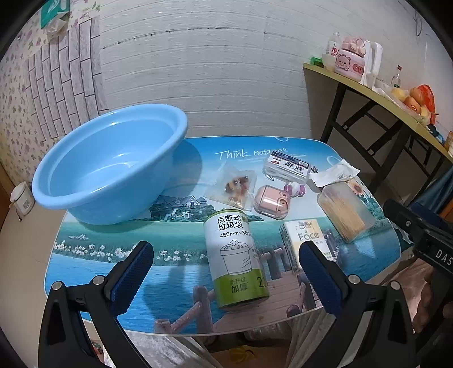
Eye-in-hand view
Is the pink case more than 3 cm wide, edge to edge? Answer: yes
How far back from the lens is the white packet? Answer: I'd estimate 28.4 cm.
Checking: how far is the small plastic bag at pixel (x=233, y=188) from the white card box at pixel (x=286, y=168)? Answer: 9.5 cm or so.
which of the light blue basin and the small picture-printed table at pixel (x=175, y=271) does the camera see from farther away Answer: The light blue basin, it's more distant.
Estimate the distance that separates the small picture-printed table and the white packet at pixel (x=334, y=172). Answer: That's roughly 31.0 cm.
